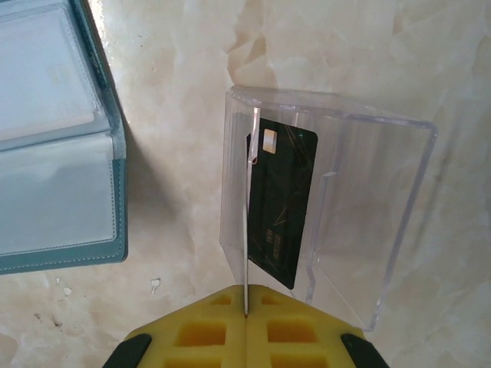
> Would turning the camera to the left make the blue wallet drift toward the edge of the frame?
No.
> If the robot grabbed at the view's centre and missed the blue wallet, which way should the next attempt move, right or left?
Left.
